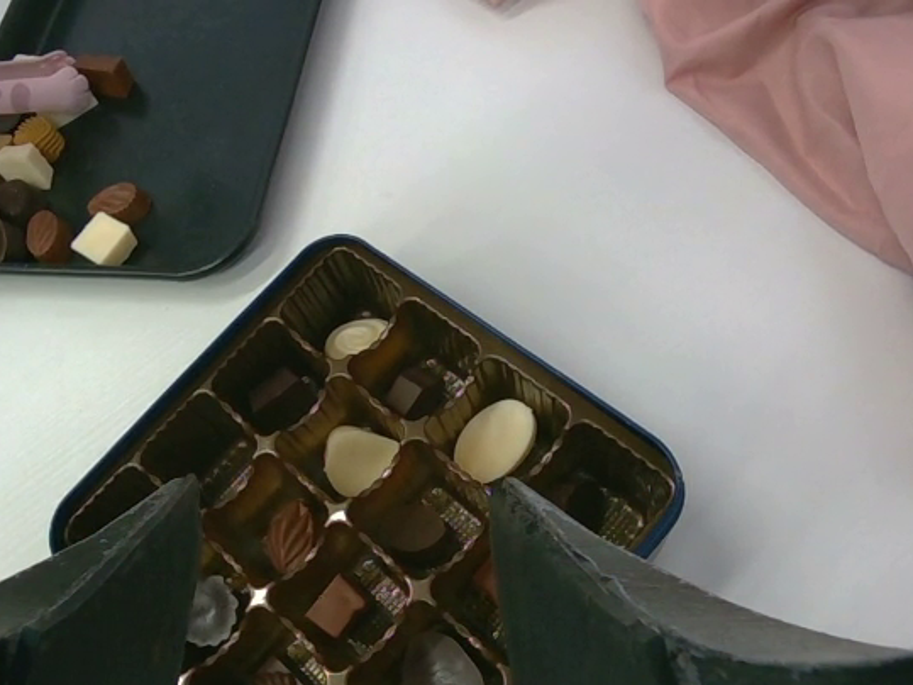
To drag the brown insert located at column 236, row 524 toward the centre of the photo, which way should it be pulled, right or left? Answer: Right.
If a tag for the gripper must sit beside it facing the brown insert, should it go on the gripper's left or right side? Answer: Left.
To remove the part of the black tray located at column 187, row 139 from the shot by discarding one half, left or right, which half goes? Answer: Left.
